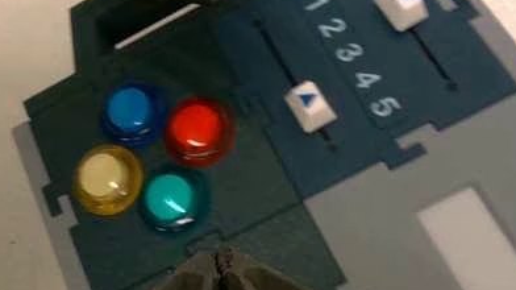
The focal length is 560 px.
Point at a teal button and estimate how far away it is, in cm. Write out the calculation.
Location: (169, 195)
Edges: (144, 199), (195, 199)
Apparent span = 195 - 144 = 51 px
Real span: about 2.2 cm
Depth = focal length * real span / apparent span = 560 * 2.2 / 51 = 24.2 cm
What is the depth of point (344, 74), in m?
0.248
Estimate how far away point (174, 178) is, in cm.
24.5
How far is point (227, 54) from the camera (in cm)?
26.5
